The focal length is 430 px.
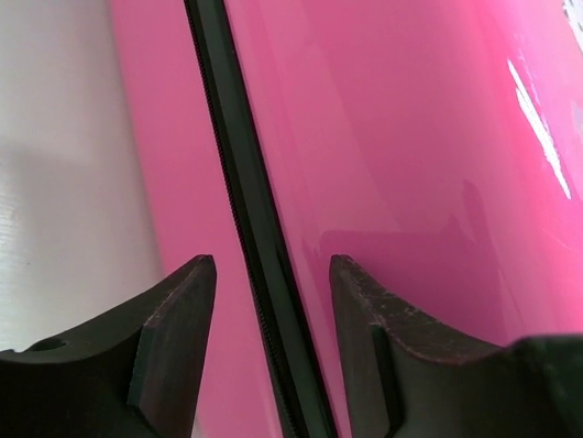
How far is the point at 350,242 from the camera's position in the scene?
14.8cm

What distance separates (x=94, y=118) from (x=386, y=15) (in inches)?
7.39

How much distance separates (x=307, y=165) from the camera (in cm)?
15.8

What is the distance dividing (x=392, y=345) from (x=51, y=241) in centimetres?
20.3

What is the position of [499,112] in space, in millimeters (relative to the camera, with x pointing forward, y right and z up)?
(124, 60, 31)

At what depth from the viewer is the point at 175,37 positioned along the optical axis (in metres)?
0.219

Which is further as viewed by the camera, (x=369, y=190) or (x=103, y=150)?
(x=103, y=150)

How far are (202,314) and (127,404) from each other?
0.189ft

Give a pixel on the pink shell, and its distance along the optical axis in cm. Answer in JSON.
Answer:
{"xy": [406, 131], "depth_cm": 13.4}

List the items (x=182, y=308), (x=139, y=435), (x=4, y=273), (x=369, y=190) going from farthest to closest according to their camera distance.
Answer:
1. (x=4, y=273)
2. (x=369, y=190)
3. (x=182, y=308)
4. (x=139, y=435)

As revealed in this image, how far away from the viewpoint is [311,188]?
0.157 m

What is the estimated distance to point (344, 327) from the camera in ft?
0.385

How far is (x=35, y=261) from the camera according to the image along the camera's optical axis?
0.211 metres

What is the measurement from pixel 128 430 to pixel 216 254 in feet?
0.434

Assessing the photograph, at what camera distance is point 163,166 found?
23.9 centimetres

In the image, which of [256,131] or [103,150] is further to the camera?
[103,150]

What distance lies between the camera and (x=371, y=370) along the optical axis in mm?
80

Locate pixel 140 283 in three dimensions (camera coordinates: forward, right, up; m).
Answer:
(0.249, -0.088, -0.037)
